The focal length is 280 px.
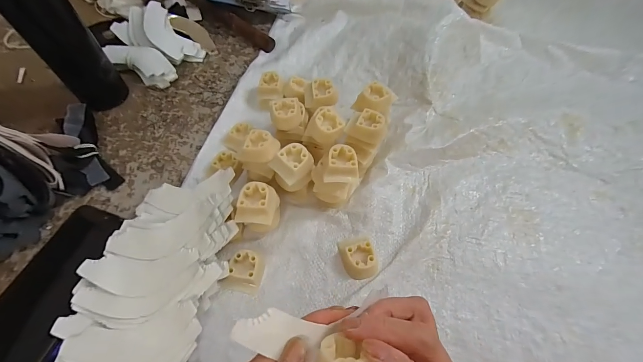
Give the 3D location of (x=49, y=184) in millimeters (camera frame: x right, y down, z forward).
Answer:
(-306, 4, 320)

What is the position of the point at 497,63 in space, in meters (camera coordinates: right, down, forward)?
(0.313, -0.209, 0.504)

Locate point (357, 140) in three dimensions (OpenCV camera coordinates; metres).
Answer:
(0.043, -0.048, 0.335)

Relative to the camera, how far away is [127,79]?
0.444 meters

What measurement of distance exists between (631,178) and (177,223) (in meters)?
0.589

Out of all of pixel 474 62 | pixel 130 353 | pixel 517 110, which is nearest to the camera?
pixel 130 353

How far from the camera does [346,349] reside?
0.178 m

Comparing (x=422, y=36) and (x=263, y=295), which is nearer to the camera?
(x=263, y=295)

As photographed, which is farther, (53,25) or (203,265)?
(53,25)

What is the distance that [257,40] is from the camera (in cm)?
49.7

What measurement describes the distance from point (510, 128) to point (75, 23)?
0.592 metres

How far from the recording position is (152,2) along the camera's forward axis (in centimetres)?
47.6

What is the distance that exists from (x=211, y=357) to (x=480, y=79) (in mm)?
551

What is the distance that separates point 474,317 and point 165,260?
32.3cm

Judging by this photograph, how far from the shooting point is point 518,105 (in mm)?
449

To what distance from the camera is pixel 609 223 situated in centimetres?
35.9

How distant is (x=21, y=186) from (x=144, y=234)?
0.134 metres

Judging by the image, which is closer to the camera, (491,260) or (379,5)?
(491,260)

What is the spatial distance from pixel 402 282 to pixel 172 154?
1.089 ft

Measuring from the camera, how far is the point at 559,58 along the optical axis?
1.666 feet

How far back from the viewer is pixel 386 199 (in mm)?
357

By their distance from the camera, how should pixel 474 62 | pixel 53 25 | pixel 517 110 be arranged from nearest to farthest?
1. pixel 53 25
2. pixel 517 110
3. pixel 474 62

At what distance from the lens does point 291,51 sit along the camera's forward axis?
1.558 ft
